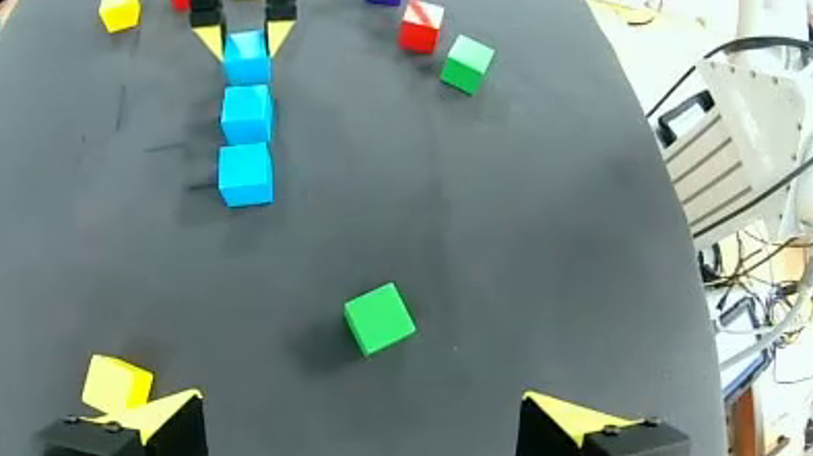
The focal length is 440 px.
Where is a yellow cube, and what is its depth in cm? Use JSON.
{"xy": [122, 9], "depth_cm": 31.7}
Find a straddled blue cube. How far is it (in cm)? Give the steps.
Position in the image: (246, 164)
Edge pixels: (242, 144), (248, 206)
Apparent span = √((248 - 242)² + (206 - 144)²) = 62 px
Actual span ≈ 3.9 cm
Distance from the camera = focal length × actual span / apparent span = 440 × 3.9 / 62 = 27.7 cm
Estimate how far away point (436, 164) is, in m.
0.300
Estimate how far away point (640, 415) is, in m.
0.243
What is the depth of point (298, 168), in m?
0.293
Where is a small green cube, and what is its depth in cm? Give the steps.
Position in the image: (378, 322)
Edge pixels: (365, 293), (391, 344)
Apparent span = √((391 - 365)² + (344 - 293)²) = 57 px
Actual span ≈ 3.1 cm
Distance from the camera = focal length × actual span / apparent span = 440 × 3.1 / 57 = 23.9 cm
